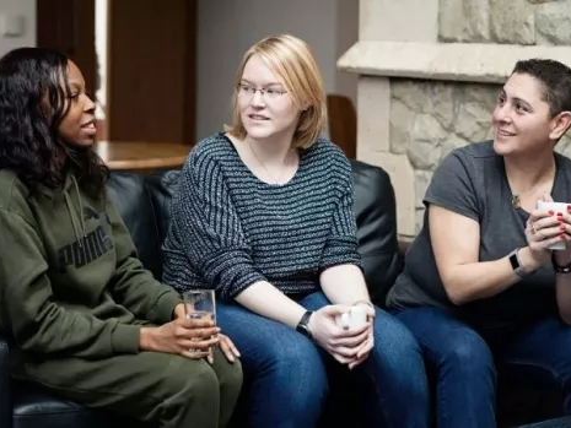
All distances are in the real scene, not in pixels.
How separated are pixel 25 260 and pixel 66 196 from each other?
0.24 metres

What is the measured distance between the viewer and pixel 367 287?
356cm

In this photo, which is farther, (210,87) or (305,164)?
(210,87)

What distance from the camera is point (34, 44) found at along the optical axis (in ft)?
20.1

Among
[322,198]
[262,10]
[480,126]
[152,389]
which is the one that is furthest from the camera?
[262,10]

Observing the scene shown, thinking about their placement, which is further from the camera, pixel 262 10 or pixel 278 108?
pixel 262 10

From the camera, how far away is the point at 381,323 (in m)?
3.03

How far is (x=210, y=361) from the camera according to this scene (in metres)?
2.74

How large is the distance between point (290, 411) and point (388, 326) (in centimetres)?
34

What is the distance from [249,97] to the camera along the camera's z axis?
310 cm

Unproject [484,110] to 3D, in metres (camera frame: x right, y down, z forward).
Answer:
(0.59, -0.30, 3.90)

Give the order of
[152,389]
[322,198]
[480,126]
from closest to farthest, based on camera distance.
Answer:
1. [152,389]
2. [322,198]
3. [480,126]

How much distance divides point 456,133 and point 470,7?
14.7 inches

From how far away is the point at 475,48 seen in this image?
3.87 meters

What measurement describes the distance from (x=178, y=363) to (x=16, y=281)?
1.20ft

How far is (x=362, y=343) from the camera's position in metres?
2.90

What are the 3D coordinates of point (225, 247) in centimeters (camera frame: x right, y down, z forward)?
(-14, 8, 301)

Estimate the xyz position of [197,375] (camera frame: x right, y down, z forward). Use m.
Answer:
(-0.18, 0.33, 2.67)

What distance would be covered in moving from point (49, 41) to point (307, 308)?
4.39 metres

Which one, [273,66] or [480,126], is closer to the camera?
[273,66]

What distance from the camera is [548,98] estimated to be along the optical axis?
125 inches

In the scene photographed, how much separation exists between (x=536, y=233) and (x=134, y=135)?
4.85 m

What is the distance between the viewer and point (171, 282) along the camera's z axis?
10.4 ft
